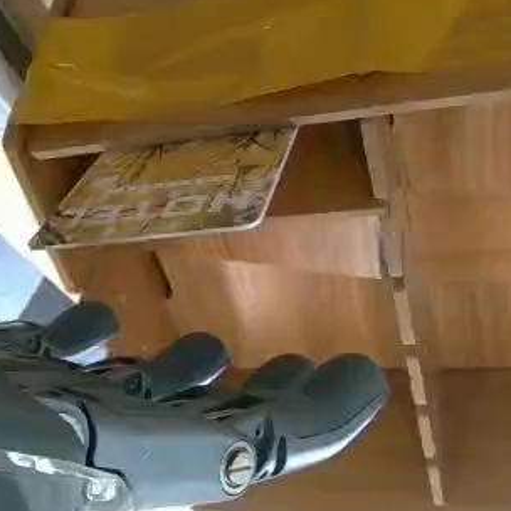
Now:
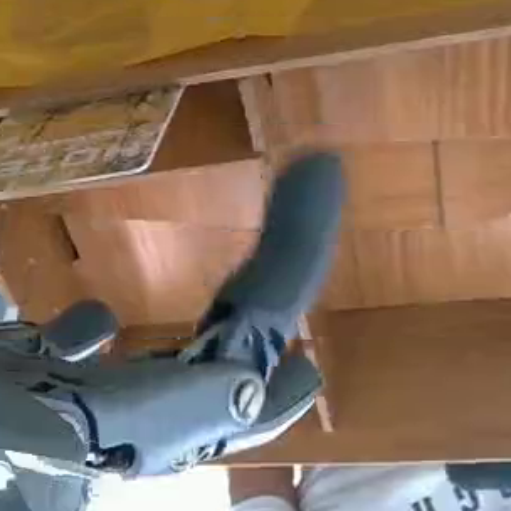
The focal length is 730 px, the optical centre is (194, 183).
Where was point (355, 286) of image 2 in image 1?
[473, 343]
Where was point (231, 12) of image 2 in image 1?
[352, 45]
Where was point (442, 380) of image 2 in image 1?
out of view
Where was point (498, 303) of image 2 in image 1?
out of view
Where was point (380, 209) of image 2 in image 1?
out of view
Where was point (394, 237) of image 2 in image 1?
out of view
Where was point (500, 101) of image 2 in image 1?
out of view
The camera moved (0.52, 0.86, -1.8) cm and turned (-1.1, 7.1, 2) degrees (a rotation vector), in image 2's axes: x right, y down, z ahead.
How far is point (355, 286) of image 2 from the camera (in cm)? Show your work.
Same point in image 1: (473, 343)
Lens distortion: small
Without the rotation = (473, 343) rotated by (1.1, -7.1, -2) degrees = (378, 315)
Shift in y = 315 - 286 = 29 px
Pixels from centre = 315 - 183 = 132 px
Depth = (focal length * move down - pixels from centre * move ahead) / shift = (730 * 0.86 - 132 * (-1.8)) / 29 = (627.8 - (-237.6)) / 29 = 865.4 / 29 = 29.8 cm
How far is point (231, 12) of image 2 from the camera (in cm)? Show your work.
Same point in image 1: (352, 45)
Lens distortion: small
Without the rotation = (352, 45) rotated by (1.1, -7.1, -2) degrees = (255, 29)
Shift in x = 255 - 231 = 24 px
Pixels from centre = 255 - 194 = 61 px
Depth = (focal length * move right - pixels from centre * move ahead) / shift = (730 * 0.52 - 61 * (-1.8)) / 24 = (379.6 - (-109.8)) / 24 = 489.4 / 24 = 20.4 cm
